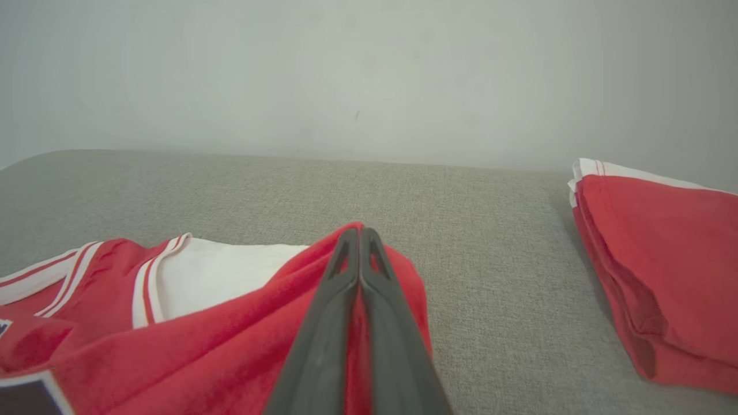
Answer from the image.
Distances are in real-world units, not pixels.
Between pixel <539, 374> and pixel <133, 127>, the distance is 0.753 m.
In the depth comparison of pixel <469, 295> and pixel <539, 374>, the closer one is pixel <539, 374>.
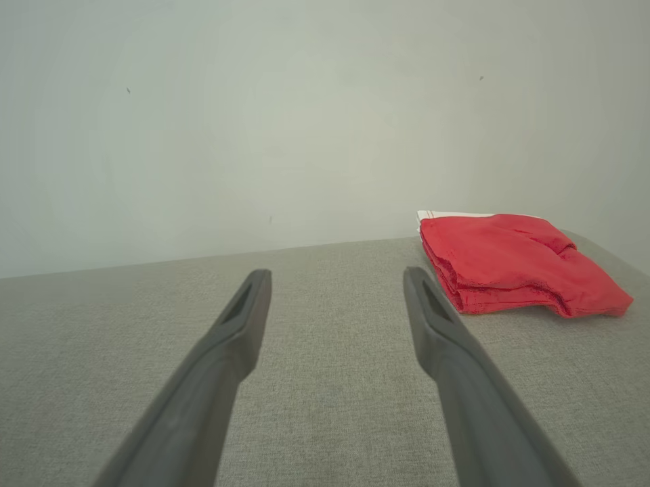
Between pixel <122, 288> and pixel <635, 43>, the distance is 0.829 m.
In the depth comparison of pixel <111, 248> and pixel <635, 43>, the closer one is pixel <635, 43>.
